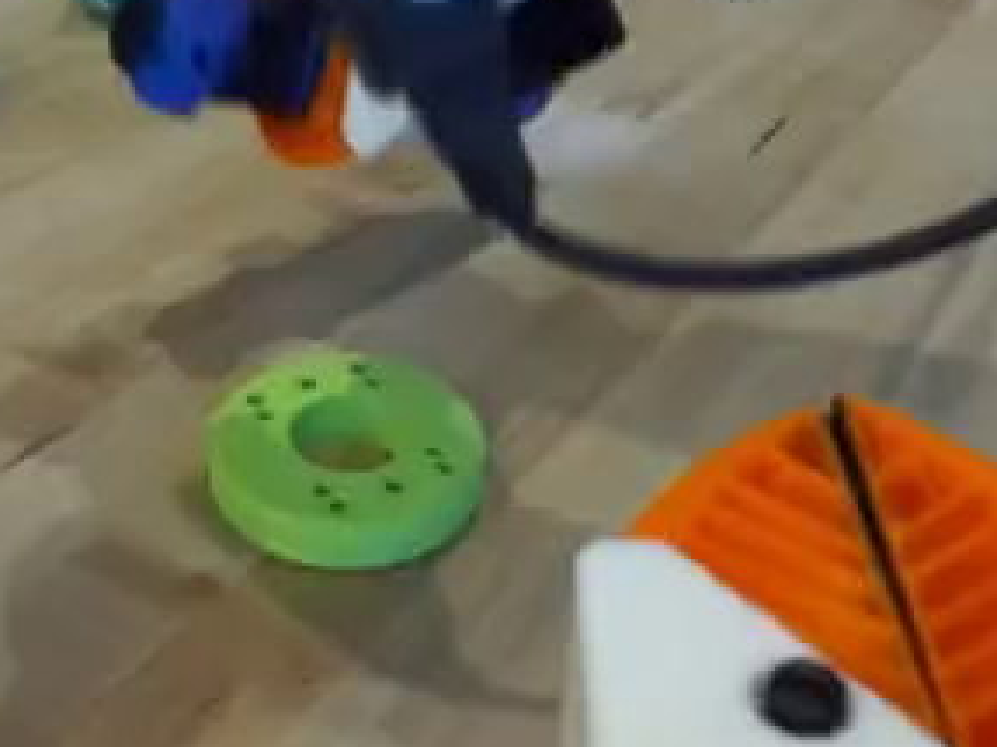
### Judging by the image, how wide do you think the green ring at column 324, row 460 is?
approx. 3 inches

